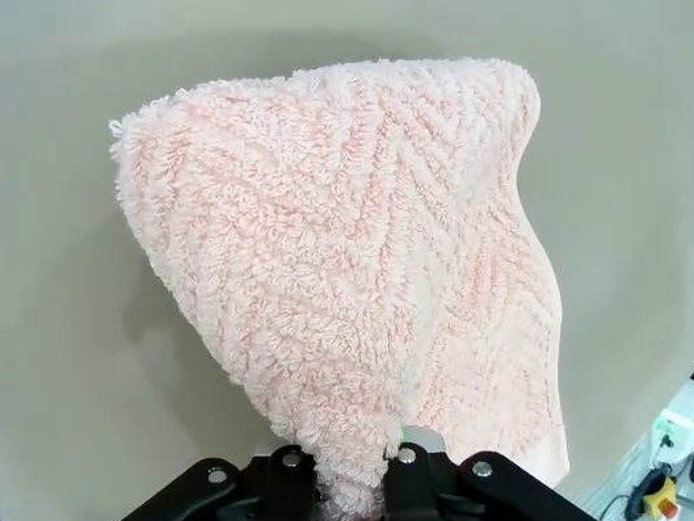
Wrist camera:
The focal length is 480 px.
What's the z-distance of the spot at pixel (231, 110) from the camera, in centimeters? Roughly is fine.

11 centimeters

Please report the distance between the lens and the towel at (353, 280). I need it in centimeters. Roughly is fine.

12 centimeters

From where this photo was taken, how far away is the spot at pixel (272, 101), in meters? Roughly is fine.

0.11 meters

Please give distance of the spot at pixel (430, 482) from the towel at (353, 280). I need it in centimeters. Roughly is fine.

5 centimeters

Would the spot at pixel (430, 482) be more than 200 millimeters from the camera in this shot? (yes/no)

No

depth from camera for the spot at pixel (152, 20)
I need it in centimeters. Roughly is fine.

17 centimeters

